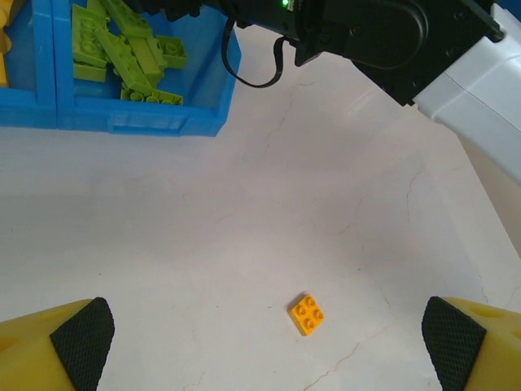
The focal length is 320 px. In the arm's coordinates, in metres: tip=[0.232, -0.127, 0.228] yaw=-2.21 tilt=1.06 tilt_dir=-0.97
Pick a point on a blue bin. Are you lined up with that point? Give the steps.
Blue bin: pixel (89, 105)
Where the gripper would land if lowered straight down: (134, 354)
Offset right in the picture ≈ -0.082 m
Offset up in the picture ≈ 0.182 m
Picture right, in the arm's axes = (cos(yaw), sin(yaw)) = (cos(-2.21), sin(-2.21)) = (-0.597, -0.803)
Picture up, in the arm's axes = (-sin(yaw), cos(yaw)) = (0.803, -0.597)
Move = offset right · picture right + offset up · picture up = -0.082 · (-0.597, -0.803) + 0.182 · (0.803, -0.597) = (0.195, -0.043) m
Target = tip + move = (0.232, -0.127) + (0.195, -0.043) = (0.427, -0.170) m
Distance to move = √(0.195² + (-0.043)²) = 0.200 m
Lined up (within 0.02 m)? 0.200 ≥ 0.02, so no
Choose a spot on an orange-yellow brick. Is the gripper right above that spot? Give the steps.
Orange-yellow brick: pixel (306, 315)
Where the gripper would land if lowered straight down: (134, 354)
Offset right in the picture ≈ 0.166 m
Offset up in the picture ≈ 0.043 m
Picture right, in the arm's axes = (cos(yaw), sin(yaw)) = (cos(-2.21), sin(-2.21)) = (-0.597, -0.803)
Picture up, in the arm's axes = (-sin(yaw), cos(yaw)) = (0.803, -0.597)
Move = offset right · picture right + offset up · picture up = 0.166 · (-0.597, -0.803) + 0.043 · (0.803, -0.597) = (-0.065, -0.159) m
Target = tip + move = (0.232, -0.127) + (-0.065, -0.159) = (0.167, -0.286) m
Distance to move = √((-0.065)² + (-0.159)²) = 0.172 m
Lined up (within 0.02 m)? 0.172 ≥ 0.02, so no
